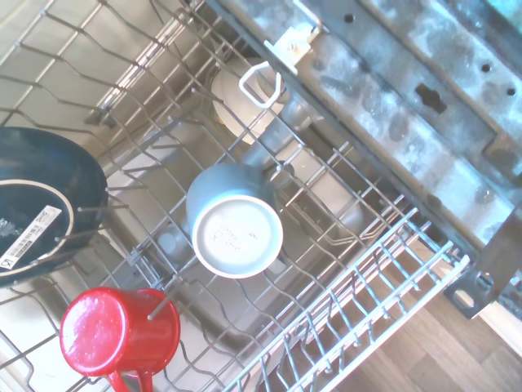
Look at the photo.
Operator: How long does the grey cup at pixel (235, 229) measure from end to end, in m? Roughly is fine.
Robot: about 0.11 m
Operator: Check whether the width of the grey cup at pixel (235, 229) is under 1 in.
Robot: nope
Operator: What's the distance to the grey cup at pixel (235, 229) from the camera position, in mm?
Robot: about 427 mm
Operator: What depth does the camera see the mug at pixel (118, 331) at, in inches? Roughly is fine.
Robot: about 17 in
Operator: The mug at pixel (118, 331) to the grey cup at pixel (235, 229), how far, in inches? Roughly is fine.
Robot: about 5 in
